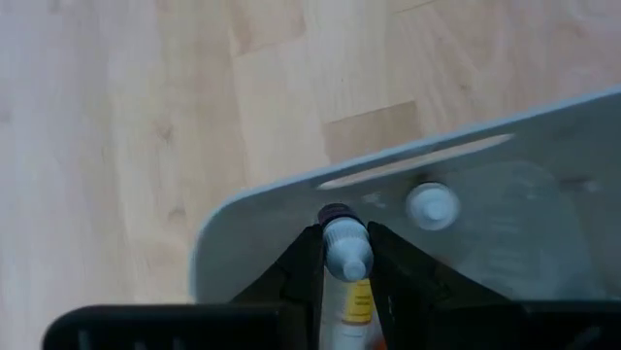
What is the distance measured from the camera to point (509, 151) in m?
0.13

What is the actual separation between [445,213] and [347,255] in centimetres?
5.9

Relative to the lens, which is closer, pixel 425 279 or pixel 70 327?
pixel 70 327

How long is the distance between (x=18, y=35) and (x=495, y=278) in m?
0.34

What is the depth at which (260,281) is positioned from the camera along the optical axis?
0.07 metres

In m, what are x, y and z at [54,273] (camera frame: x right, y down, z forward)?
(-0.175, 0.064, 0.211)

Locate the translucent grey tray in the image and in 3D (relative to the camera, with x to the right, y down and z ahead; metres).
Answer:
[505, 194], at (0.083, 0.007, 0.135)

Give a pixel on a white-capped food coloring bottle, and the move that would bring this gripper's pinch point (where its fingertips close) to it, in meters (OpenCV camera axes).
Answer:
(346, 255), offset (-0.001, 0.002, -0.023)

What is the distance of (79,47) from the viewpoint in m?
0.21

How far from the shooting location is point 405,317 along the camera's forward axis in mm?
71

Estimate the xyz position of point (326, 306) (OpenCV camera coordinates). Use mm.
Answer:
(6, 56, 137)

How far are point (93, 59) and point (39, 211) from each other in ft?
0.37

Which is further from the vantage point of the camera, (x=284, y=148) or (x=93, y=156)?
(x=93, y=156)

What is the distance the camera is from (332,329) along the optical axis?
0.449ft

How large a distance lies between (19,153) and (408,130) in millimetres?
267

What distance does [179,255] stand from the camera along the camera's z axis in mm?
183

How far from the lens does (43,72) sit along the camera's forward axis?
22.0 cm

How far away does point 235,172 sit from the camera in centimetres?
17.5

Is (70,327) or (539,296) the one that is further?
(539,296)
